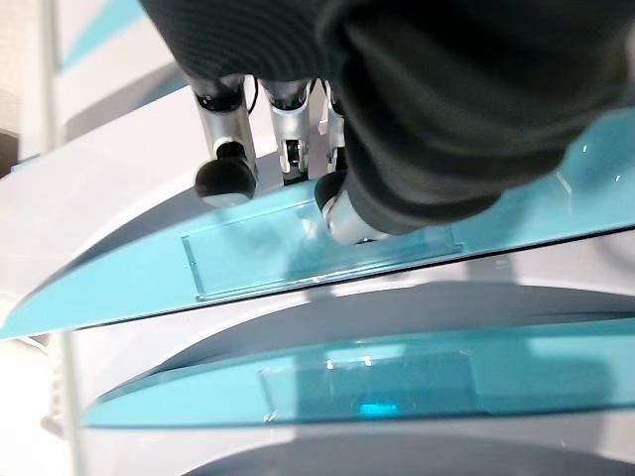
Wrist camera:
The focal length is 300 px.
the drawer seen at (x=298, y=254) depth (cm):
12.7
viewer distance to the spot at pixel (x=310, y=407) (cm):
12.1
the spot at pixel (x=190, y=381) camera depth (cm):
13.8
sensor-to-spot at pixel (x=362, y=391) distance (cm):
11.4
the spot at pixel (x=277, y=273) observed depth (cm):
13.1
